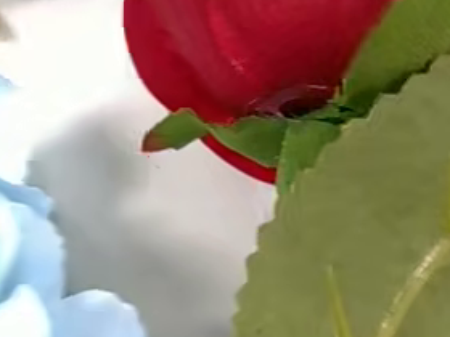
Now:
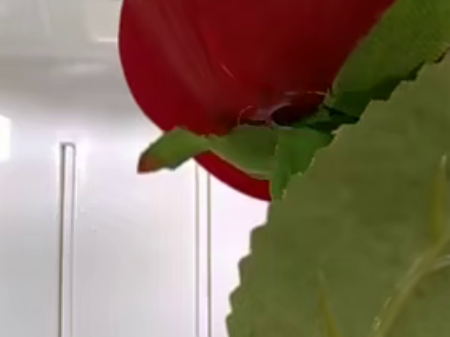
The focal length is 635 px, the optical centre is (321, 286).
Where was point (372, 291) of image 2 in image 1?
moved
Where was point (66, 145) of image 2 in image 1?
out of view
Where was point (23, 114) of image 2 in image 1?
out of view
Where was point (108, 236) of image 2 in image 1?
out of view
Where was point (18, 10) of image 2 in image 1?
out of view
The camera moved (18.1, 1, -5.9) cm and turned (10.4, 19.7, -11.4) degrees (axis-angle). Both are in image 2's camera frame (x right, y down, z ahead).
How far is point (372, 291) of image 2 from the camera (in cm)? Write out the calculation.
In image 1: it moved, so can't triangulate
Depth by eye: about 7.9 cm
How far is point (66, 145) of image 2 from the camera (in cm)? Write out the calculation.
In image 1: out of view, so can't triangulate
Depth by eye: about 22.3 cm
